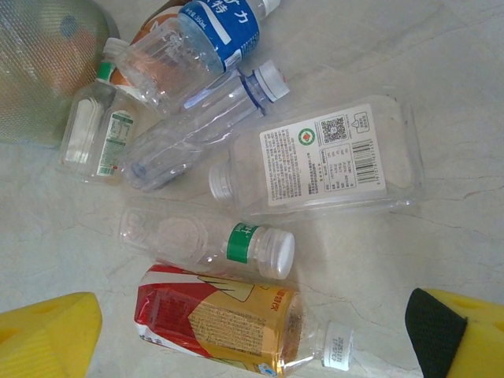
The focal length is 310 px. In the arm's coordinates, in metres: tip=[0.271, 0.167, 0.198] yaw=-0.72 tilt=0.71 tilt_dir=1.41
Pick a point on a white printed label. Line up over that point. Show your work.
White printed label: pixel (323, 161)
Where the gripper would land: (343, 255)
Gap right in the picture ≈ -0.004 m
Gap up in the picture ≈ 0.071 m
Picture right, in the arm's axes = (cos(yaw), sin(yaw)) = (cos(-0.72), sin(-0.72)) = (0.752, -0.659)
Picture up, in the arm's axes = (-sin(yaw), cos(yaw)) = (0.659, 0.752)
Move = gap right · picture right + gap up · picture up = -0.004 · (0.752, -0.659) + 0.071 · (0.659, 0.752) = (0.044, 0.056) m
Goal = tip + move = (0.271, 0.167) + (0.044, 0.056) = (0.315, 0.223) m
Length of the move = √(0.044² + 0.056²) = 0.071 m
Lined up before the move (within 0.02 m)? 0.071 ≥ 0.02, so no
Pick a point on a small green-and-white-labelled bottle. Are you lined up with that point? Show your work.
Small green-and-white-labelled bottle: pixel (98, 138)
Where the gripper would land: (343, 255)
Gap right in the picture ≈ -0.255 m
Gap up in the picture ≈ 0.127 m
Picture right, in the arm's axes = (cos(yaw), sin(yaw)) = (cos(-0.72), sin(-0.72)) = (0.752, -0.659)
Picture up, in the arm's axes = (-sin(yaw), cos(yaw)) = (0.659, 0.752)
Move = gap right · picture right + gap up · picture up = -0.255 · (0.752, -0.659) + 0.127 · (0.659, 0.752) = (-0.108, 0.264) m
Goal = tip + move = (0.271, 0.167) + (-0.108, 0.264) = (0.163, 0.431) m
Length of the move = √((-0.108)² + 0.264²) = 0.285 m
Lined up (within 0.02 m)? 0.285 ≥ 0.02, so no
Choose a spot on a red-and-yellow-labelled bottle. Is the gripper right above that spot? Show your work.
Red-and-yellow-labelled bottle: pixel (220, 327)
Where the gripper would land: (343, 255)
Gap right in the picture ≈ -0.084 m
Gap up in the picture ≈ -0.051 m
Picture right, in the arm's axes = (cos(yaw), sin(yaw)) = (cos(-0.72), sin(-0.72)) = (0.752, -0.659)
Picture up, in the arm's axes = (-sin(yaw), cos(yaw)) = (0.659, 0.752)
Move = gap right · picture right + gap up · picture up = -0.084 · (0.752, -0.659) + (-0.051) · (0.659, 0.752) = (-0.097, 0.017) m
Goal = tip + move = (0.271, 0.167) + (-0.097, 0.017) = (0.174, 0.184) m
Length of the move = √((-0.097)² + 0.017²) = 0.098 m
Lined up (within 0.02 m)? 0.098 ≥ 0.02, so no
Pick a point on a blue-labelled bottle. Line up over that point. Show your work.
Blue-labelled bottle: pixel (197, 39)
Where the gripper would land: (343, 255)
Gap right in the picture ≈ -0.099 m
Gap up in the picture ≈ 0.182 m
Picture right, in the arm's axes = (cos(yaw), sin(yaw)) = (cos(-0.72), sin(-0.72)) = (0.752, -0.659)
Picture up, in the arm's axes = (-sin(yaw), cos(yaw)) = (0.659, 0.752)
Move = gap right · picture right + gap up · picture up = -0.099 · (0.752, -0.659) + 0.182 · (0.659, 0.752) = (0.045, 0.202) m
Goal = tip + move = (0.271, 0.167) + (0.045, 0.202) = (0.316, 0.369) m
Length of the move = √(0.045² + 0.202²) = 0.207 m
Lined up before the move (within 0.02 m)? 0.207 ≥ 0.02, so no
